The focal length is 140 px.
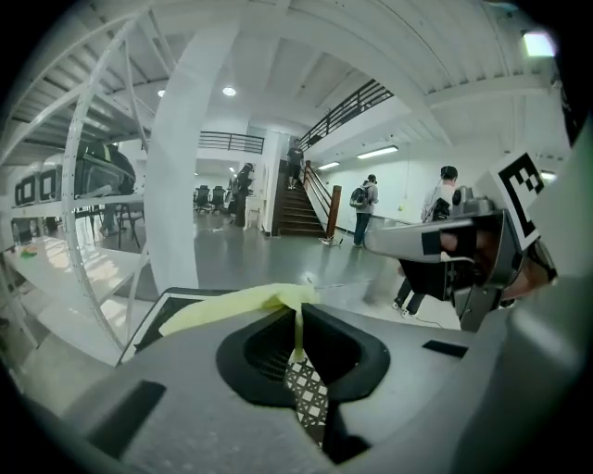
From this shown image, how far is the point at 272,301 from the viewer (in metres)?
0.098

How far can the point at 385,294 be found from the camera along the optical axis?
160.8 centimetres

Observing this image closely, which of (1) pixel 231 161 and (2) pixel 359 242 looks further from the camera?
(1) pixel 231 161

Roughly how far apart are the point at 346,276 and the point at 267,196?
2214 millimetres

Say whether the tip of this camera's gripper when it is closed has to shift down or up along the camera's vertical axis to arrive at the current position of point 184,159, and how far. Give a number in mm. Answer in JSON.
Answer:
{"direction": "up", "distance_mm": 500}

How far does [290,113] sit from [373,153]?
158.41 inches

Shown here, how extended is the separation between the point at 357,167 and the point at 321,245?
2.832 meters

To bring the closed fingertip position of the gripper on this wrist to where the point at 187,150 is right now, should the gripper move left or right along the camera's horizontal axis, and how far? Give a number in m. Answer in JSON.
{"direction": "left", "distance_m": 0.660}

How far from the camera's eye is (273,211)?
2746 mm

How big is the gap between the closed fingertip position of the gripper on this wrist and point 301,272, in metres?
1.691

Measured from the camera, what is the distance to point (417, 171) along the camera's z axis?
2.299 metres

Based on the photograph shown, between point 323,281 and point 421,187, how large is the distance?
2.846 m

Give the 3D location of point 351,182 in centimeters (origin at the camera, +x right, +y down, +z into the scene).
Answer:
(169.4, -157.4, 393.8)

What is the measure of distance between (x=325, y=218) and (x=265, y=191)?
1.672 meters

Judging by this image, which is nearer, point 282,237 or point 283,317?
point 283,317

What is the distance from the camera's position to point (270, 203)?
107.45 inches

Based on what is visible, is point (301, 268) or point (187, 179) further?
point (301, 268)

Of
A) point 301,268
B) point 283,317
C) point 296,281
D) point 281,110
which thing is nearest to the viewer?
point 283,317

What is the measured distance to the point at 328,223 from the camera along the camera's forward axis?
10.694ft

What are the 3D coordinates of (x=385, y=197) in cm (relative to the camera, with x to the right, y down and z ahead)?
(219.2, -89.9, 300.1)

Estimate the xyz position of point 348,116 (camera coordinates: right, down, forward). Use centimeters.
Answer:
(132.2, -296.3, 274.2)

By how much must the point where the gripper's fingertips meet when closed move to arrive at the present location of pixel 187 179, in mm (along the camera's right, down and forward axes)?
(-690, -403, 607)

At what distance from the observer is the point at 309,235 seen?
3.253 metres

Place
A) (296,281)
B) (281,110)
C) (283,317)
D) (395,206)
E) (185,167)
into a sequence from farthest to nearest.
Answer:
(281,110) > (395,206) > (296,281) > (185,167) > (283,317)

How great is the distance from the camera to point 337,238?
3370mm

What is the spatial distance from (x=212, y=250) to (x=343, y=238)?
290.7 cm

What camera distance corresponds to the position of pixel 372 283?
1.643 m
